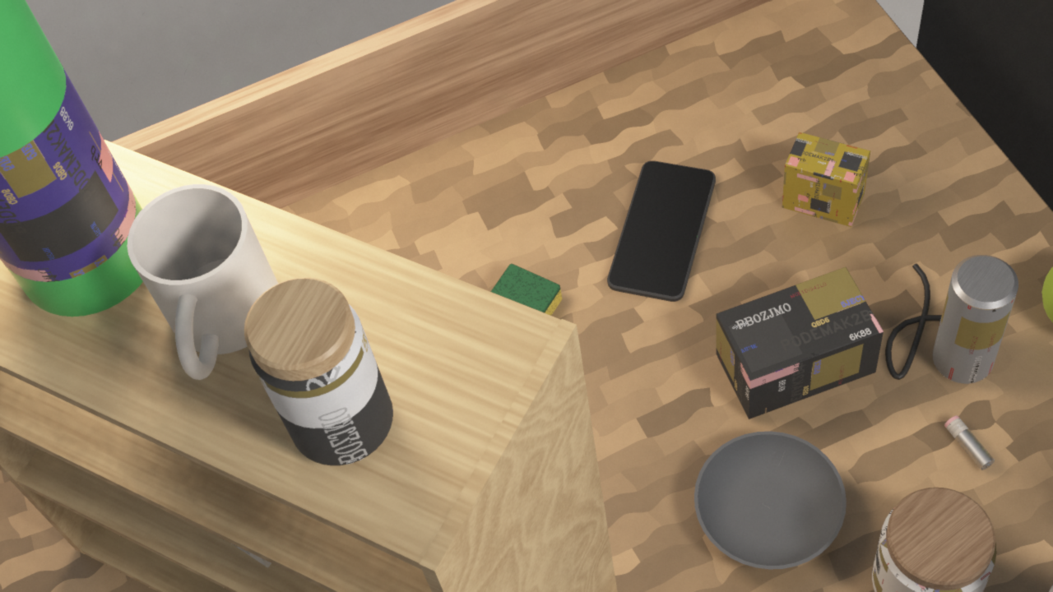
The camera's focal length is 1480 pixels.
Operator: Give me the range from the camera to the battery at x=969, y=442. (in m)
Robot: Its depth is about 1.26 metres.
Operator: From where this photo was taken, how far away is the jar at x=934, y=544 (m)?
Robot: The camera is 1.13 metres from the jar at x=934, y=544.
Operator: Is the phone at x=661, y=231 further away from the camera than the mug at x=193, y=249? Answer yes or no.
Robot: Yes
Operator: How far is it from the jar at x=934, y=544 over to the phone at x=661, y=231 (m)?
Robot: Looks like 0.43 metres.
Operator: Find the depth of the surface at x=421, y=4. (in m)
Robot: Depth: 2.71 metres.
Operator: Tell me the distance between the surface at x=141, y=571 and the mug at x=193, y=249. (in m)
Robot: About 0.49 metres.
